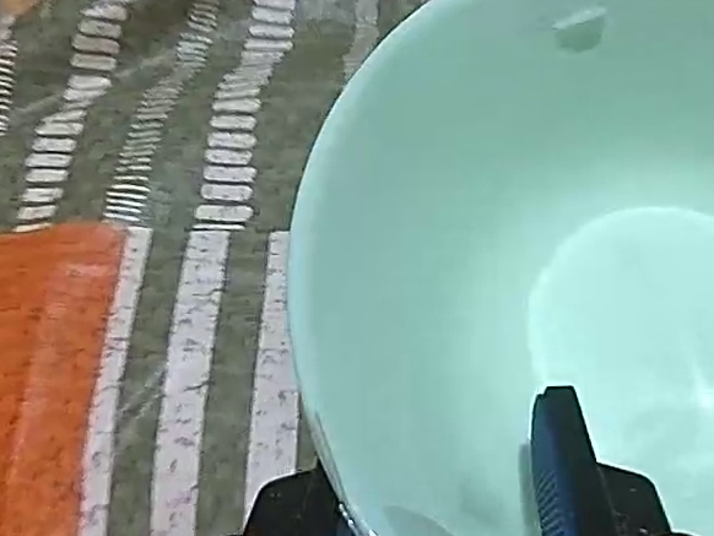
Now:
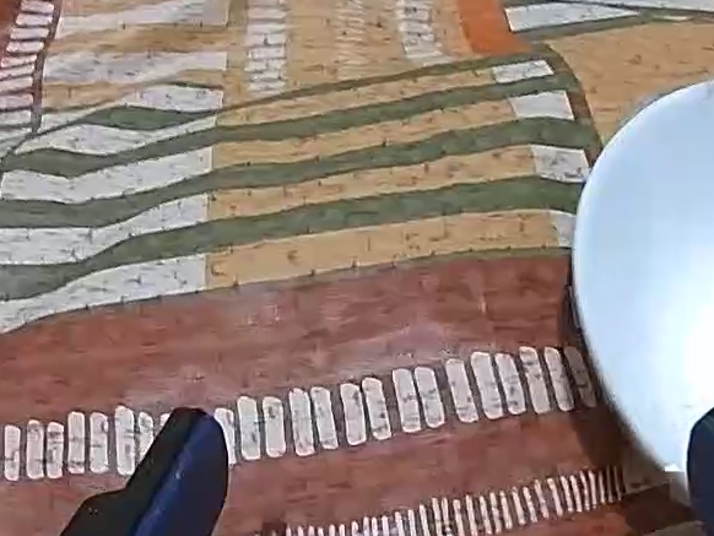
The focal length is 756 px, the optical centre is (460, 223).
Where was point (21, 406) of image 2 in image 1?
hidden
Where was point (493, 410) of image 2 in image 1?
out of view
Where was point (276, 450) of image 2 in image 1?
out of view
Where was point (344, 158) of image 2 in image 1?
out of view
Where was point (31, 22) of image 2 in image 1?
out of view
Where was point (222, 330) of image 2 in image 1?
out of view
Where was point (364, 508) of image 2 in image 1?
out of view
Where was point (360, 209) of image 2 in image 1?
out of view
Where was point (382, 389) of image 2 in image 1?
out of view
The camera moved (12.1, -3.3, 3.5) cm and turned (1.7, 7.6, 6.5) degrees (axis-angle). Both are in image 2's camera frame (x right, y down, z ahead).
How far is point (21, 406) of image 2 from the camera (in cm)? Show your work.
In image 1: hidden, so can't triangulate
Depth ~ 16.9 cm
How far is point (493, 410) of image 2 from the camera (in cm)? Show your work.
In image 1: out of view, so can't triangulate
Depth ~ 18.1 cm
